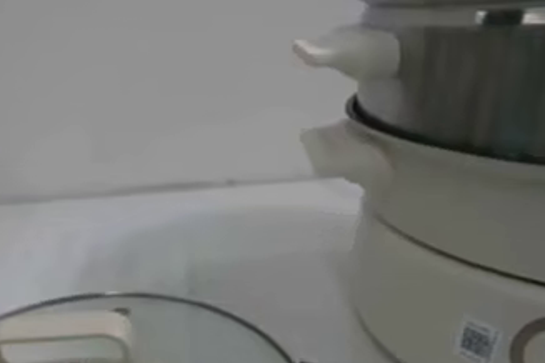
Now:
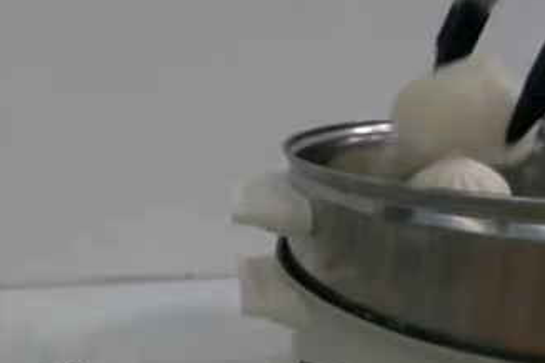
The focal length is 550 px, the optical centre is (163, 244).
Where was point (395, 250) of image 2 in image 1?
[510, 64]
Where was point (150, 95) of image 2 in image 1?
out of view
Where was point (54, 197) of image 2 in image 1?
[88, 101]
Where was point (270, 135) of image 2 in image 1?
[318, 24]
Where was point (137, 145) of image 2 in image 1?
[175, 41]
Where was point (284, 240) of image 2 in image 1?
[355, 100]
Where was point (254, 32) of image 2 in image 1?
out of view
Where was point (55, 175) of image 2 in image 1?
[89, 77]
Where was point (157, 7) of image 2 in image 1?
out of view
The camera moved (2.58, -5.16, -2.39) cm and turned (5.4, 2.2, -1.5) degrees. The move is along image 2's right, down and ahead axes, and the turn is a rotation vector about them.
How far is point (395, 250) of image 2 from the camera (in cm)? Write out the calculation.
Match in image 1: (510, 64)
Lens distortion: small
With the camera's turn undone = (510, 64) rotated by (-5.4, -2.2, 1.5) degrees = (477, 132)
Parallax in y = 132 - 250 = -118 px
Pixels from centre = 132 - 244 = -112 px
Depth = (focal length × move down - pixels from centre × move ahead) / parallax = (550 × (-5.16) - (-112) × (-2.39)) / (-118) = (-2838 - 267.68) / (-118) = -3105.68 / (-118) = 26.3 cm
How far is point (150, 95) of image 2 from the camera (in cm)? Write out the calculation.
Match in image 1: out of view, so can't triangulate
Estimated depth ≈ 64.7 cm
